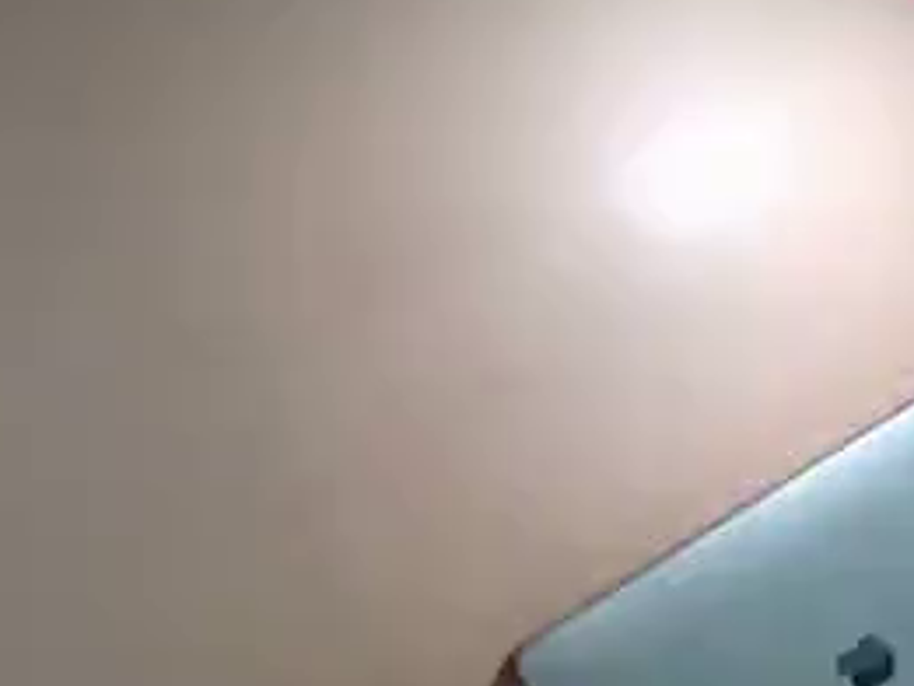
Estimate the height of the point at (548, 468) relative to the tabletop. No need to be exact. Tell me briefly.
It's 0 mm up.
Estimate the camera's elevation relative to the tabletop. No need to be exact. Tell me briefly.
It's 614 mm up.
